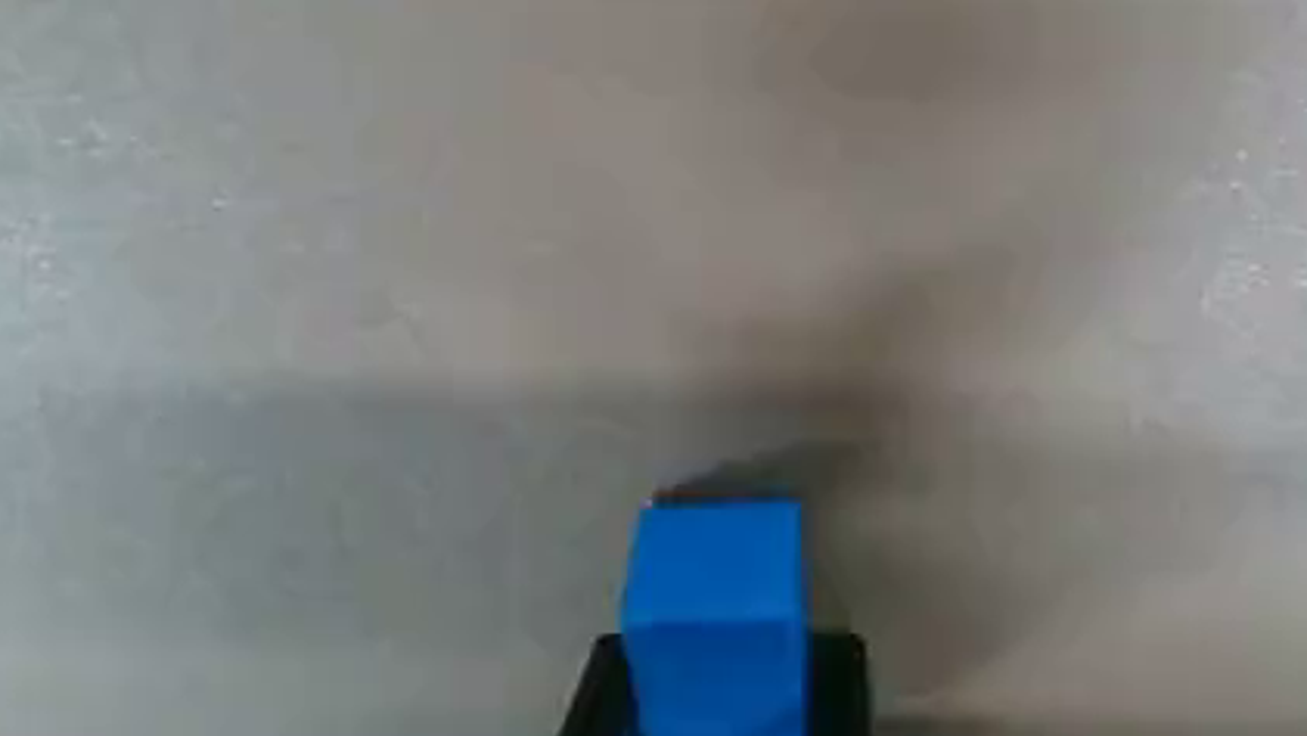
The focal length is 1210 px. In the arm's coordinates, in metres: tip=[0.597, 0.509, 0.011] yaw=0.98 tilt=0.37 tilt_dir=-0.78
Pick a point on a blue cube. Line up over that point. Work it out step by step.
Blue cube: pixel (718, 650)
Where the gripper would land: (739, 687)
Offset right in the image: about 0.002 m
Offset up in the image: about 0.028 m
Image right, in the arm's axes = (cos(yaw), sin(yaw)) = (cos(0.98), sin(0.98)) = (0.557, 0.830)
Image up, in the arm's axes = (-sin(yaw), cos(yaw)) = (-0.830, 0.557)
Move = offset right * image right + offset up * image up = 0.002 * (0.557, 0.830) + 0.028 * (-0.830, 0.557) = (-0.022, 0.017) m
Goal = tip + move = (0.597, 0.509) + (-0.022, 0.017) = (0.575, 0.526) m
Length of the move = sqrt((-0.022)^2 + 0.017^2) = 0.028 m
Lined up before the move (within 0.02 m)? 0.028 >= 0.02, so no
